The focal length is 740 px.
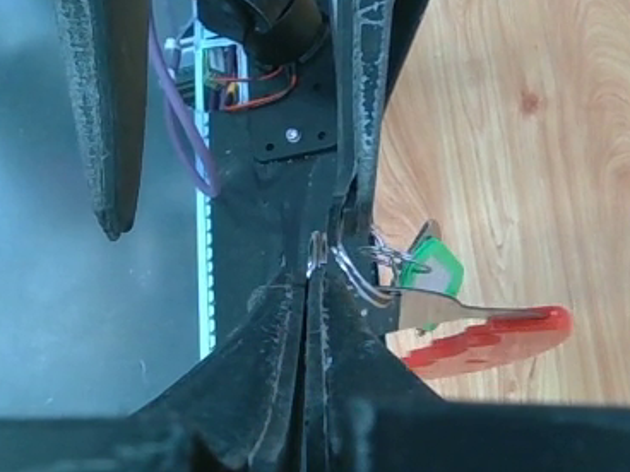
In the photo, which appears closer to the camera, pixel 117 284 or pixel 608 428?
pixel 608 428

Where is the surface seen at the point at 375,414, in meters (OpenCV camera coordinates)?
(0.003, 0.009, 0.036)

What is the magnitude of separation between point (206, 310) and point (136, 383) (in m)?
0.074

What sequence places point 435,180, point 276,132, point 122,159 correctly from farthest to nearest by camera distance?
point 276,132
point 435,180
point 122,159

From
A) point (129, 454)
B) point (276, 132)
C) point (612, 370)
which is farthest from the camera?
point (276, 132)

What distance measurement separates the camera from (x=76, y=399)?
0.541 m

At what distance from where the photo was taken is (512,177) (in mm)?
480

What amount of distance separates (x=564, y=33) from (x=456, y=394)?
25.1 centimetres

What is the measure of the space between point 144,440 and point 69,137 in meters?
0.615

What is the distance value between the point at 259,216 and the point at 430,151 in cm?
12.9

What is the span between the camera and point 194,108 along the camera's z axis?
1.886 ft

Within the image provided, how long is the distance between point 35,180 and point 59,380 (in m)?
0.171

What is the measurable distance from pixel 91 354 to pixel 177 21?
0.277 metres

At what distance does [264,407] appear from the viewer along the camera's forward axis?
0.081m

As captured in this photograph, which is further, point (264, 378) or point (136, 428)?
point (264, 378)

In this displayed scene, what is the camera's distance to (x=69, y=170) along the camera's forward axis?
0.600 m

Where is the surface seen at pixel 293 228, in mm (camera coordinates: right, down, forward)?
(-16, -6, 517)

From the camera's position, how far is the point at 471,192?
48.7 centimetres

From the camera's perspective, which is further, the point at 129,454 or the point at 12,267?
the point at 12,267

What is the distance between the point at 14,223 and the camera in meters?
0.605

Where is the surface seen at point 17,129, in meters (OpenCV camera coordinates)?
(-0.260, -0.094, 0.632)

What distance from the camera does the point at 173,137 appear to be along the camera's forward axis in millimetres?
555

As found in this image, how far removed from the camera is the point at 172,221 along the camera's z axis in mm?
553
